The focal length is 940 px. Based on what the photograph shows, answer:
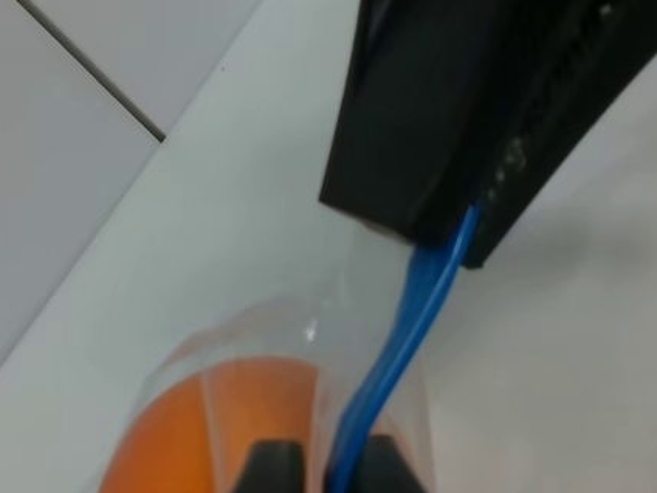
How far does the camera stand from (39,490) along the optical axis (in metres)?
0.394

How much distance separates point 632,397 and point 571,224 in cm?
7.4

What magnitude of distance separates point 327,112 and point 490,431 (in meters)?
0.213

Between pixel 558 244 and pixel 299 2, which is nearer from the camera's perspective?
pixel 558 244

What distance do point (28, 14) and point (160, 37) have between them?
84 mm

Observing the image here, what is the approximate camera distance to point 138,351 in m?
0.420

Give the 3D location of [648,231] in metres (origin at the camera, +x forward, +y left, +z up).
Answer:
(0.303, -0.101, 0.005)

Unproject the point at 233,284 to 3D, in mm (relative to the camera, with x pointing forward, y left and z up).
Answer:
(412, 42, -17)

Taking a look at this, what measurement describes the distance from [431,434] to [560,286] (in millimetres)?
64

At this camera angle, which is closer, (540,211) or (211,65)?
(540,211)

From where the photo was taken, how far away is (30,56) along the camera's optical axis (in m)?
0.449

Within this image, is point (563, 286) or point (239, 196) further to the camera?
point (239, 196)

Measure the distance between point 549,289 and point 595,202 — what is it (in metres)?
0.036

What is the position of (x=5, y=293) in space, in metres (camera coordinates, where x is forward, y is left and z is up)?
(0.462, 0.160, -0.023)

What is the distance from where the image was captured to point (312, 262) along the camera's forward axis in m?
0.391

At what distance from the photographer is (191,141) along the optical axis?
0.521m

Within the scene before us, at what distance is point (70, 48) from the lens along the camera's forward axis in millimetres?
474

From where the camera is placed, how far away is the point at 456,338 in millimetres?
321

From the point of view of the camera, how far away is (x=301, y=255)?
39.8 centimetres

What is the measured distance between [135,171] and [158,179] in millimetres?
13

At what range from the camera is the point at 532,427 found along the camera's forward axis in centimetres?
28.3
